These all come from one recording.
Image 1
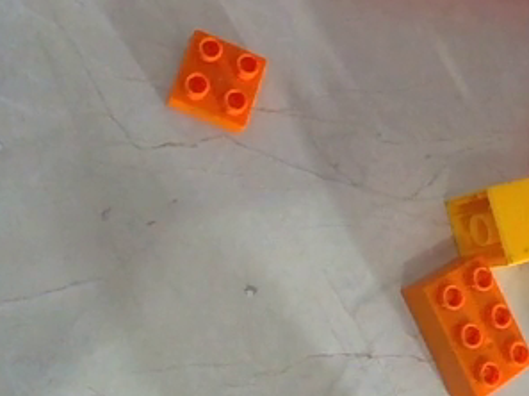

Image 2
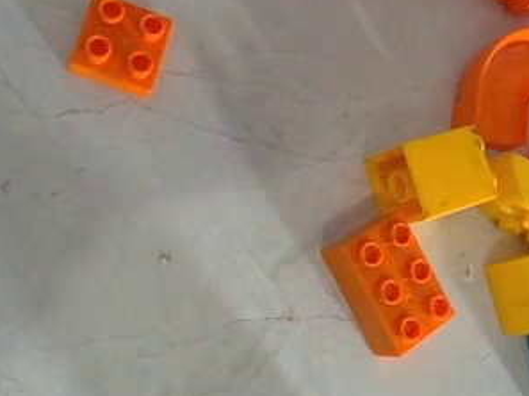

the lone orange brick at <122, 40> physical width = 3 cm
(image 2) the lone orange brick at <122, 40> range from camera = 26 cm
